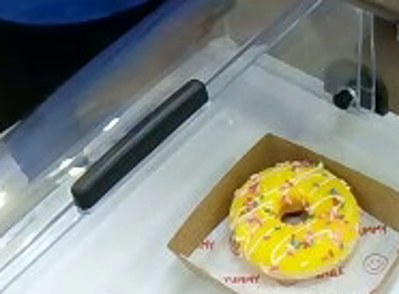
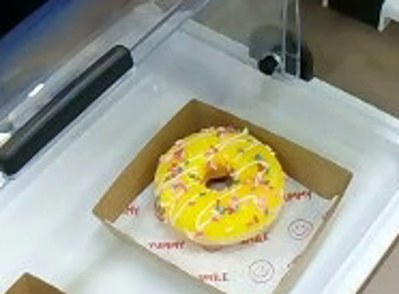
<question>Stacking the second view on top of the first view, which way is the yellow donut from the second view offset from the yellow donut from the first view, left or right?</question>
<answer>left</answer>
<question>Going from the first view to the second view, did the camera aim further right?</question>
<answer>yes</answer>
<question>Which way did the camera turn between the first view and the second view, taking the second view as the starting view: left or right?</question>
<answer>left</answer>
